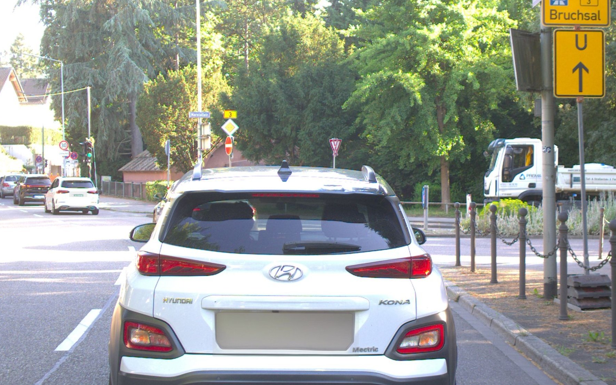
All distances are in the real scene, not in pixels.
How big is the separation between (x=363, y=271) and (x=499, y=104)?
1719 inches

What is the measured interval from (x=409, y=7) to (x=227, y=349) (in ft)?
146

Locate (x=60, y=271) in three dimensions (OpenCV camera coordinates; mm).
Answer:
(-3708, 1179, 17718)

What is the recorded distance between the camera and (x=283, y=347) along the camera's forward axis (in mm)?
5444

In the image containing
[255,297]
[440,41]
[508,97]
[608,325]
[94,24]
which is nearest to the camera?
[255,297]

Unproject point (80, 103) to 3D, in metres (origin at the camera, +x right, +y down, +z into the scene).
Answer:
(-14.37, -5.61, 74.70)

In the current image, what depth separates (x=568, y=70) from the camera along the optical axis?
12823mm

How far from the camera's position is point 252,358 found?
214 inches

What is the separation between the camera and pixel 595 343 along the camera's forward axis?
10170 millimetres

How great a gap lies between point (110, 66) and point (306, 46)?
27674 mm

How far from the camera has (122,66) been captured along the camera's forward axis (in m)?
74.3

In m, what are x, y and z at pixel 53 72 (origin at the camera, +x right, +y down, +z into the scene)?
(-16.44, -7.68, 76.52)

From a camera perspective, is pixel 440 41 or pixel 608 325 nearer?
pixel 608 325

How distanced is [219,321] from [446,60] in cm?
4605

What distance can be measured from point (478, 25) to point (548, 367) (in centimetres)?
3905

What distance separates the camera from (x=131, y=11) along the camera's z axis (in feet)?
246

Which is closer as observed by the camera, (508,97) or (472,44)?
(472,44)

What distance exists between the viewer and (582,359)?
9.38 metres

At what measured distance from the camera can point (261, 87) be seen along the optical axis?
175 ft

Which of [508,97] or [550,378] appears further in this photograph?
[508,97]

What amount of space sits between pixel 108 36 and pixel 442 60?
112 ft

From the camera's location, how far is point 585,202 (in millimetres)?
34585

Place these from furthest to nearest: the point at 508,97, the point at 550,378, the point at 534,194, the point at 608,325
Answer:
the point at 508,97, the point at 534,194, the point at 608,325, the point at 550,378
